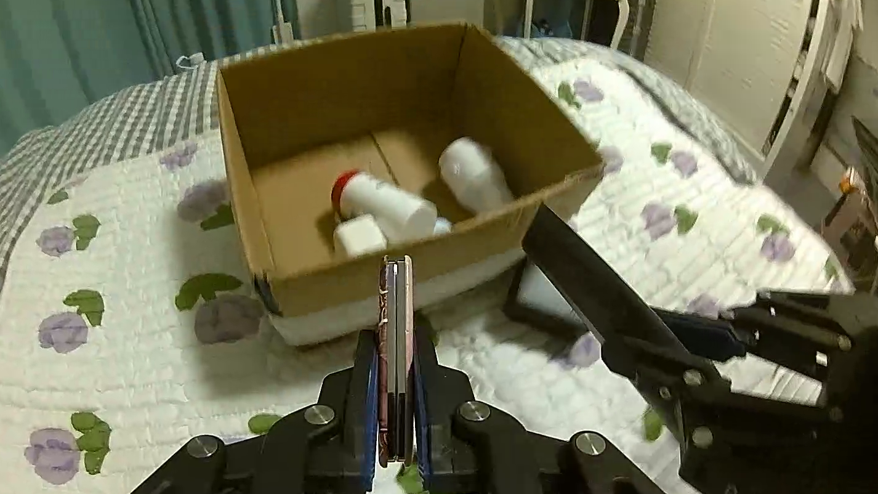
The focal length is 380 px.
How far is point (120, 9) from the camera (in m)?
1.276
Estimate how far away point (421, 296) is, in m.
0.221
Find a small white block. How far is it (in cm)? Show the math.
Pixel: (361, 234)
Edge pixels: (336, 247), (380, 229)
Span in pixels = √((380 − 336)² + (247 − 229)²) = 48 px
True span ≈ 2.9 cm
Distance from the camera = focal length × true span / span in pixels = 380 × 2.9 / 48 = 23.0 cm
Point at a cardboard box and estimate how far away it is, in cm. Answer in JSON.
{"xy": [406, 168], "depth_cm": 32.5}
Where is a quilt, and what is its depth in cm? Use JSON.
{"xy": [117, 352], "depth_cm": 20.5}
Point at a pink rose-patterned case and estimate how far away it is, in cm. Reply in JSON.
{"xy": [396, 346], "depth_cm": 9.7}
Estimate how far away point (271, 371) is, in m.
0.220
